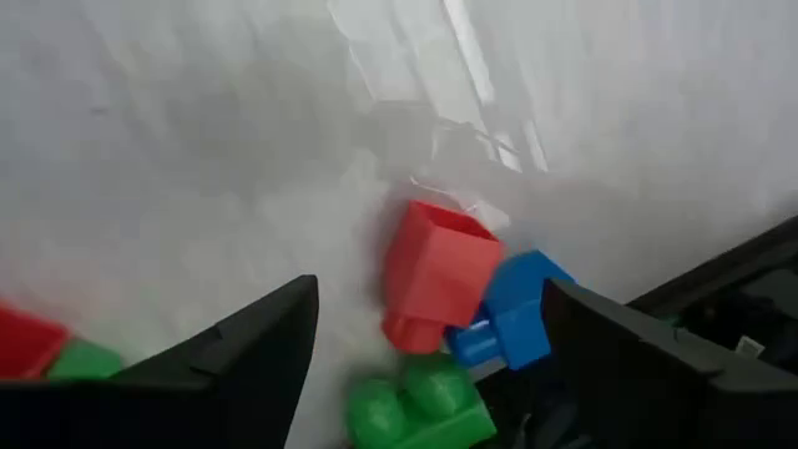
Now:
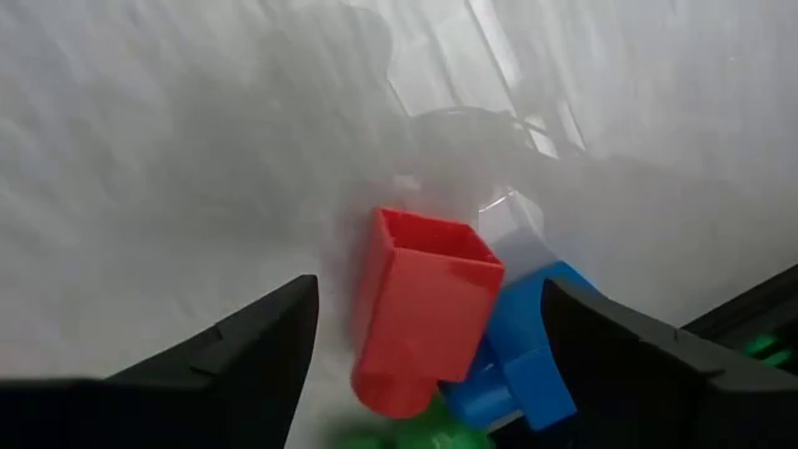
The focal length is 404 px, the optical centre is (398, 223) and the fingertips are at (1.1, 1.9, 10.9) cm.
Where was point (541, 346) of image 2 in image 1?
[528, 303]
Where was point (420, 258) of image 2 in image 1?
[450, 233]
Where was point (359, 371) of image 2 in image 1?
[397, 314]
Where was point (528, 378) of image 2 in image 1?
[512, 327]
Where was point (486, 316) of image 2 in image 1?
[487, 277]
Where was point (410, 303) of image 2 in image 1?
[436, 263]
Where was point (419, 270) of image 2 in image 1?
[448, 241]
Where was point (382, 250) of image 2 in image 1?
[417, 226]
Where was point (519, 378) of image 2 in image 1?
[506, 327]
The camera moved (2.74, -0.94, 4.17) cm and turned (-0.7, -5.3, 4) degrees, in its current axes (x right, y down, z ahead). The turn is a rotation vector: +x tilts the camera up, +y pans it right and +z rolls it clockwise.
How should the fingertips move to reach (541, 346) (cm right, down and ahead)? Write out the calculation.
In image 1: (528, 303)
Lens distortion: small
With the camera's turn undone = (528, 303) rotated by (0.7, 5.3, -4) degrees = (576, 290)
Shift in y = 290 - 346 = -56 px
Pixels from centre = 290 - 223 = 67 px
Depth = (focal length × move down - pixels from centre × move ahead) / shift = (404 × (-0.94) - 67 × 4.17) / (-56) = (-379.76 - 279.39) / (-56) = -659.15 / (-56) = 11.8 cm
Right of the camera = (x - centre x) × depth / focal length = (541 - 398) × 11.8 / 404 = 4.2 cm
Down from the camera = (y - centre y) × depth / focal length = (346 - 223) × 11.8 / 404 = 3.6 cm
From the fingertips = (right, down, depth) - fingertips = (4.2, 3.6, 11.8) - (1.1, 1.9, 10.9) = (3.1, 1.7, 0.9) cm
If I closed now, would that point be between the fingertips? no
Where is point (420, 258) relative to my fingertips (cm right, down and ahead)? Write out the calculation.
In image 1: (450, 233)
Lens distortion: small
With the camera's turn undone = (450, 233) rotated by (0.7, 5.3, -4) degrees = (489, 223)
Shift in x = 489 - 420 = 69 px
Pixels from centre = 489 - 398 = 91 px
Depth = (focal length × move right - pixels from centre × move ahead) / shift = (404 × 2.74 - 91 × 4.17) / 69 = (1106.96 - 379.47) / 69 = 727.49 / 69 = 10.5 cm
Right of the camera = (x - centre x) × depth / focal length = (420 - 398) × 10.5 / 404 = 0.6 cm
Down from the camera = (y - centre y) × depth / focal length = (258 - 223) × 10.5 / 404 = 0.9 cm
From the fingertips = (right, down, depth) - fingertips = (0.6, 0.9, 10.5) - (1.1, 1.9, 10.9) = (-0.5, -1.0, -0.4) cm
If I closed now, would that point be between the fingertips? yes
